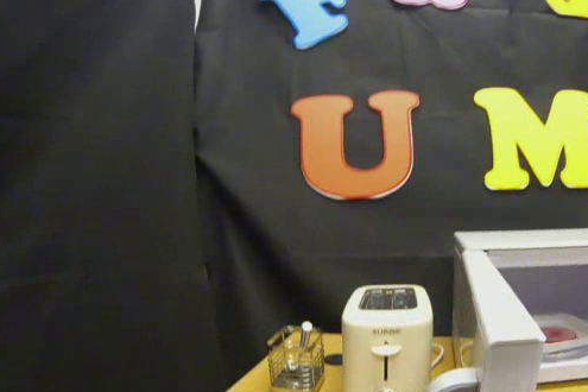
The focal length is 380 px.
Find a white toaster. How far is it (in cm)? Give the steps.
Location: (385, 317)
Endpoints: (342, 348), (431, 348)
Size in the image = 431 - 342 = 89 px
Physical size ≈ 10.9 cm
Depth = focal length * physical size / size in the image = 380 * 10.9 / 89 = 46.5 cm
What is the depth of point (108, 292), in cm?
67.0
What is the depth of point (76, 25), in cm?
55.3
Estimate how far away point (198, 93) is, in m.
0.870
